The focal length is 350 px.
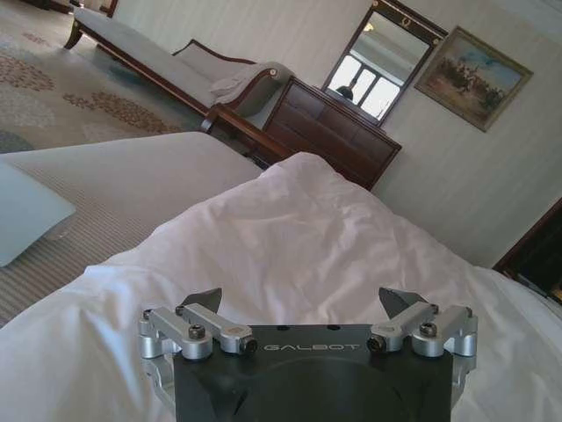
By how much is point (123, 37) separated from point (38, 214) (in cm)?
307.0

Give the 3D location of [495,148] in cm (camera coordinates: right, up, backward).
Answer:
(202.9, 65.0, -327.6)

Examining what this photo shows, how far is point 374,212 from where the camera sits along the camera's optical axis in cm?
133.1

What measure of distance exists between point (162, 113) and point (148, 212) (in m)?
2.40

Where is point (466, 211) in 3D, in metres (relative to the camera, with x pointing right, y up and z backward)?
(1.860, 0.050, -3.486)

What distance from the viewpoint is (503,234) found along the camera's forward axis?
3.46m

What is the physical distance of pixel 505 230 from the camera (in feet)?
11.33

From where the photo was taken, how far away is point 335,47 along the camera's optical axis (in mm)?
3314

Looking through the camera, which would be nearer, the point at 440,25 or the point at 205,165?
the point at 205,165

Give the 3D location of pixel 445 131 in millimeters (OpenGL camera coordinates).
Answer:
(1573, 820, -3327)

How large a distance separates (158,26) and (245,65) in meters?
1.07

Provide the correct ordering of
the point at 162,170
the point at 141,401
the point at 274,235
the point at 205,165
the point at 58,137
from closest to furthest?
the point at 141,401, the point at 274,235, the point at 162,170, the point at 205,165, the point at 58,137

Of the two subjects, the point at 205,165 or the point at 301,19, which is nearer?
the point at 205,165

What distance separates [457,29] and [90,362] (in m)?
3.74

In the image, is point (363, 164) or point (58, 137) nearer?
point (58, 137)

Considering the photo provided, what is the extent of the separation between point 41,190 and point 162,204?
333mm

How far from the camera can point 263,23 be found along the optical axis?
3.38 metres

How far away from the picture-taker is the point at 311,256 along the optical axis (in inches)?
28.41

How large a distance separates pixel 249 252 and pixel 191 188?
59.7 centimetres

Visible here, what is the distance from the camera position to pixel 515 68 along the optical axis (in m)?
3.06

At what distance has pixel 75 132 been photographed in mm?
1923

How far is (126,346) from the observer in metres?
0.30

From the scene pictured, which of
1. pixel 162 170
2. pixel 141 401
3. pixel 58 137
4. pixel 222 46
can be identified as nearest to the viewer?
pixel 141 401
